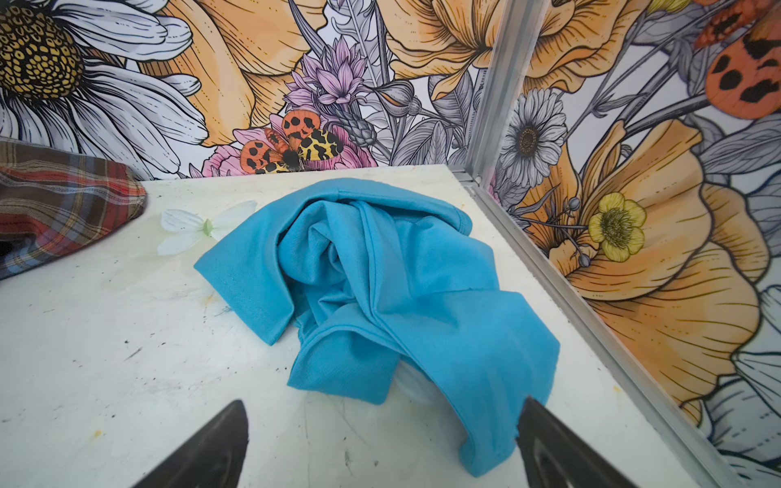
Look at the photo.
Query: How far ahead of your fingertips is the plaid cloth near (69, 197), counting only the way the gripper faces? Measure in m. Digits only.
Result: 0.213
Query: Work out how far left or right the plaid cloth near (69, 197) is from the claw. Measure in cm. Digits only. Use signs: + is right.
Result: -31.2
